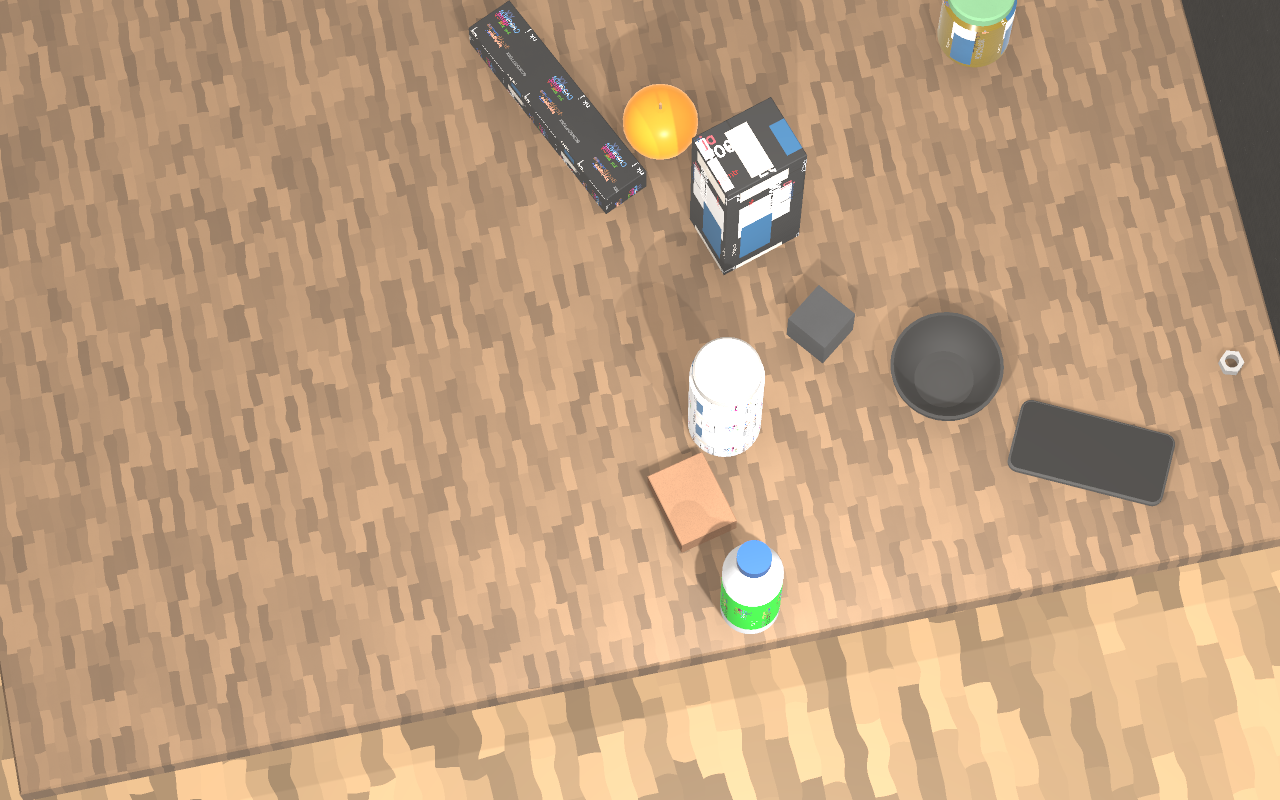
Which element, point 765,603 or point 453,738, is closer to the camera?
point 765,603

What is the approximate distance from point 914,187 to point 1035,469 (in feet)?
0.955

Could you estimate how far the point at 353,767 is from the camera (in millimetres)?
4023

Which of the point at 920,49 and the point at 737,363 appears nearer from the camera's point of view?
the point at 737,363

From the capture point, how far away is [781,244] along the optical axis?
355.1 centimetres

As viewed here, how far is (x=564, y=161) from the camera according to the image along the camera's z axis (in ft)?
11.733

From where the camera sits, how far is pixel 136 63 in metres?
3.611

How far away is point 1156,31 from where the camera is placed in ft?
11.874

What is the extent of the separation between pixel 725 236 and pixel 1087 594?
32.26 inches

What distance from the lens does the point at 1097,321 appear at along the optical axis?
352.9cm

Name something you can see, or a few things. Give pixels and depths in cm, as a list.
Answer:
- block (820,324): 348.3 cm
- bottle (751,587): 332.2 cm

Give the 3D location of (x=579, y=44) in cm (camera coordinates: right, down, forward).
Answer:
(-5.6, -32.9, 361.6)

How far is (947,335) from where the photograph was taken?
3.508m

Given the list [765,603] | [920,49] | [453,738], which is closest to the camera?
[765,603]

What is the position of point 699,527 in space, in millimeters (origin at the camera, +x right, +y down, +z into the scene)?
(52, 112, 3442)

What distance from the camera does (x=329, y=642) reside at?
11.271 ft

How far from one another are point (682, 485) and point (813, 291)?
0.213 metres

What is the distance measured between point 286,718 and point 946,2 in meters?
0.875
